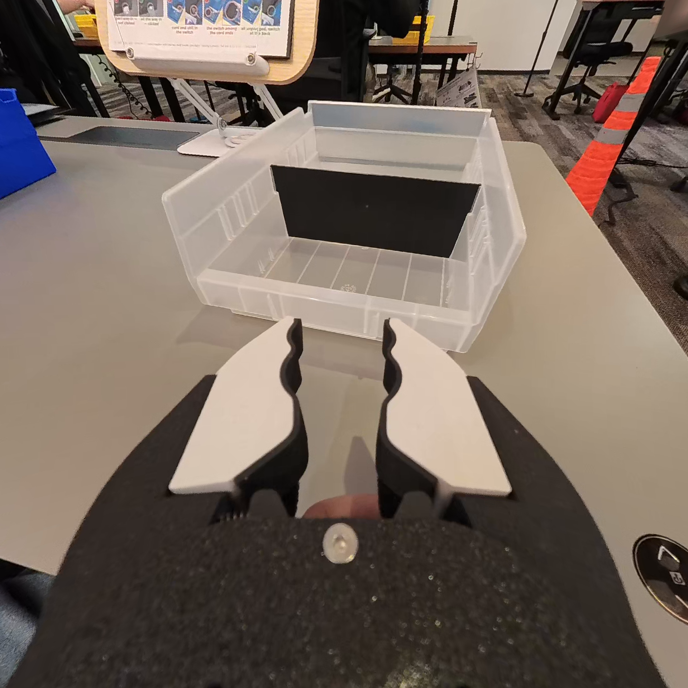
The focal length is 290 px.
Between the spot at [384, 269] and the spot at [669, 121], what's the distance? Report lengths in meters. Approximately 4.86 meters.
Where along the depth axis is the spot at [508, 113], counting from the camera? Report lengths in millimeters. 3333 millimeters or so.
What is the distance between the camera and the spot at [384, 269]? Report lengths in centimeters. Roughly 30 centimeters from the viewpoint.
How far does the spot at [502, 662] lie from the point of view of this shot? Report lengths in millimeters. Somewhere near 38 millimeters.
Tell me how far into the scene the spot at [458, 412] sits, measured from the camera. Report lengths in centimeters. It's about 8 centimeters away.
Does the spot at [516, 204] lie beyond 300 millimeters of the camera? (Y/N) N
